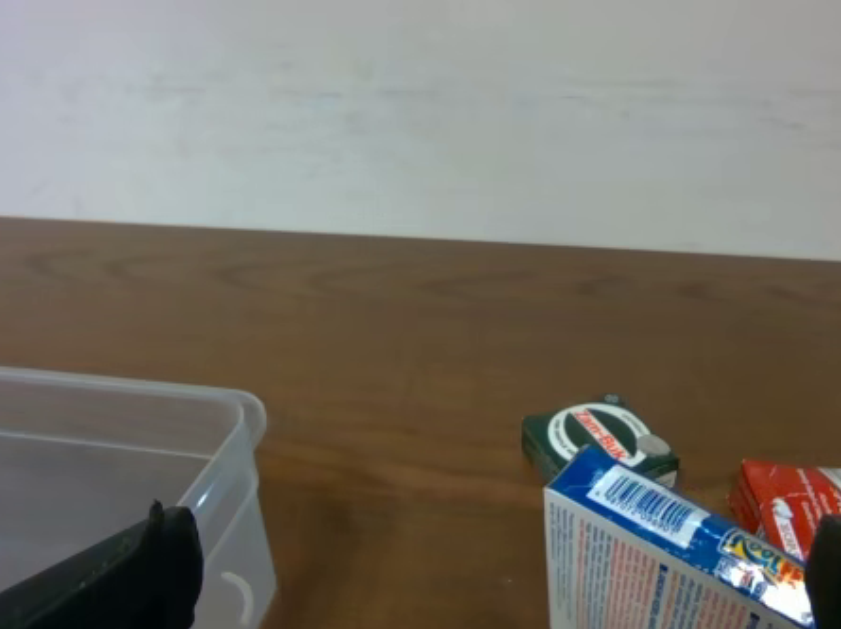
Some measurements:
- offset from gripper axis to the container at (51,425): Left 201 millimetres, then down 76 millimetres
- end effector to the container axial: 155 millimetres
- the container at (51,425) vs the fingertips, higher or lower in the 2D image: Higher
